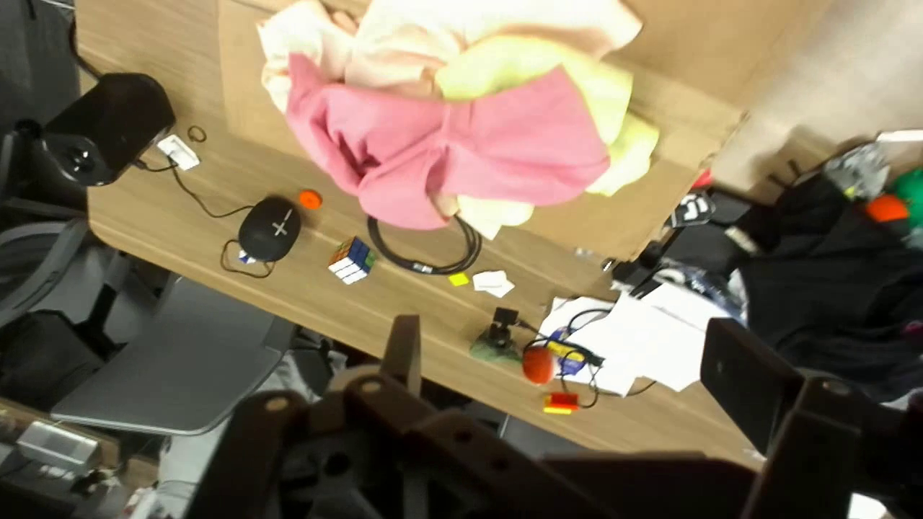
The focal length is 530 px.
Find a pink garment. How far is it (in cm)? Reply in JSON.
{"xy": [508, 146], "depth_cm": 40.2}
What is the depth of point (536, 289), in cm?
104.5
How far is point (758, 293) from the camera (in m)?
0.814
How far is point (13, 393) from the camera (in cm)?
220.5
